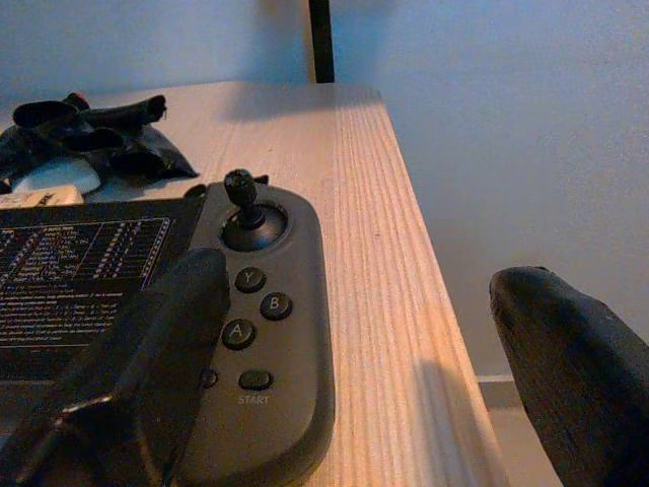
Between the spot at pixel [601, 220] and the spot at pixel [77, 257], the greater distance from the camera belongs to the spot at pixel [601, 220].
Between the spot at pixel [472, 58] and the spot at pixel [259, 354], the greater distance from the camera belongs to the spot at pixel [472, 58].
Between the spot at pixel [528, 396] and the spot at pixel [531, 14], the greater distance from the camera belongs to the spot at pixel [531, 14].
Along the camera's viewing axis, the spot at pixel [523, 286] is 8.5 cm out.
